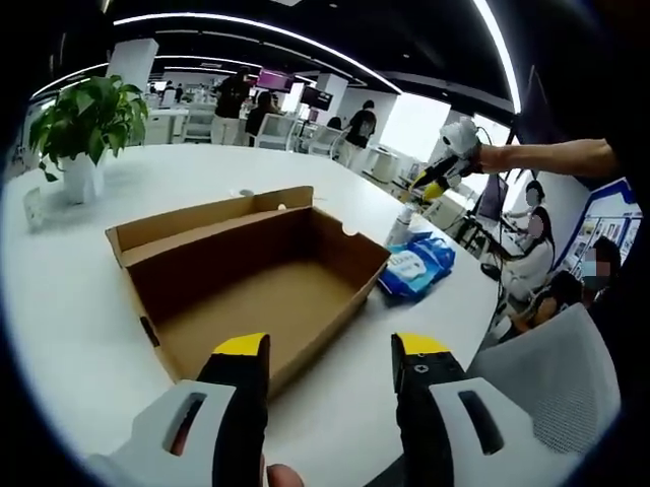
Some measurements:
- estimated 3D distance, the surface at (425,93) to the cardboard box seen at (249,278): 586.5 cm
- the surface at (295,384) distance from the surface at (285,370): 4.7 cm
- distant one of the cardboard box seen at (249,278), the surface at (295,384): the cardboard box seen at (249,278)
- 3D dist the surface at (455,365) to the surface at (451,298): 42.3 cm
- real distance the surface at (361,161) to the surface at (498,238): 370.3 cm
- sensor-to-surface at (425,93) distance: 406.9 cm
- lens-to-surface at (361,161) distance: 404.4 cm
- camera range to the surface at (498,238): 69.7 cm
